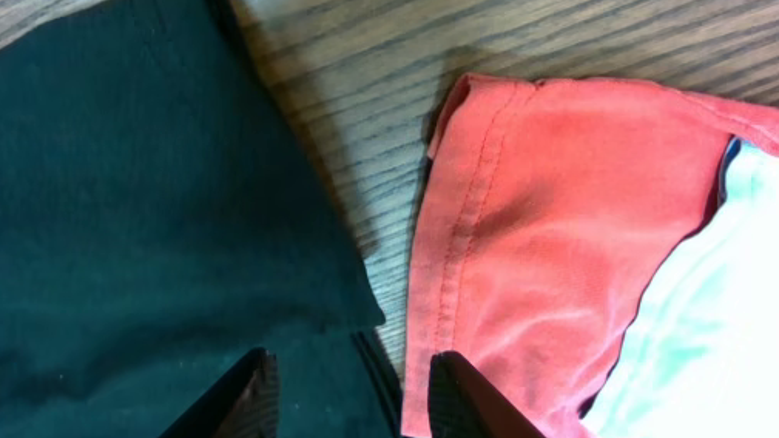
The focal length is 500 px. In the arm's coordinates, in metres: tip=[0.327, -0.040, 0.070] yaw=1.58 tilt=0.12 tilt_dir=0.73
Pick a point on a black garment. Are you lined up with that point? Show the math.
Black garment: pixel (107, 242)
Where the gripper would land: (334, 183)
Error right in the picture ≈ -0.073 m
Error up in the picture ≈ -0.016 m
Picture right, in the arm's axes = (cos(yaw), sin(yaw)) = (cos(1.58), sin(1.58)) = (-0.009, 1.000)
Picture up, in the arm's axes = (-sin(yaw), cos(yaw)) = (-1.000, -0.009)
Move = error right * picture right + error up * picture up = -0.073 * (-0.009, 1.000) + (-0.016) * (-1.000, -0.009) = (0.017, -0.073) m
Target = tip + move = (0.327, -0.040) + (0.017, -0.073) = (0.344, -0.113) m
Distance to move = sqrt(0.017^2 + (-0.073)^2) = 0.075 m
Lined up (within 0.02 m)? 0.075 >= 0.02, so no
